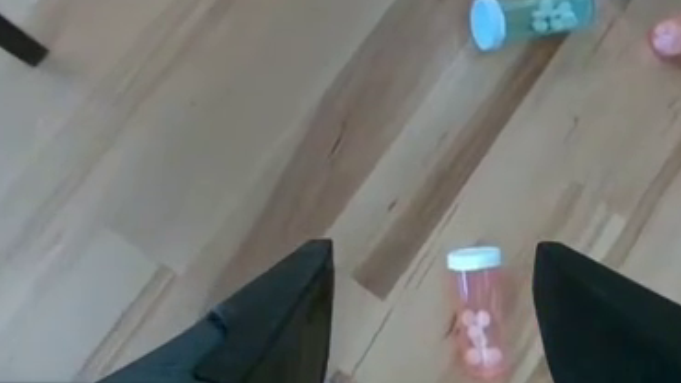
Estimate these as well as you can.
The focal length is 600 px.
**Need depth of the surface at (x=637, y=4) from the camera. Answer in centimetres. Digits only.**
32.2

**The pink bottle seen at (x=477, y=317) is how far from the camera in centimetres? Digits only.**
30.4

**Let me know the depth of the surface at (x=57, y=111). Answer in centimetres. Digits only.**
29.2

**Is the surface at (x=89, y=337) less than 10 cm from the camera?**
no

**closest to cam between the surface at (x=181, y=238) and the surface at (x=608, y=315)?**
surface at (x=608, y=315)

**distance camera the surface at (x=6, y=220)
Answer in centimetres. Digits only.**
28.8

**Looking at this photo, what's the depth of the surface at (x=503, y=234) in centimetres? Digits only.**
31.0

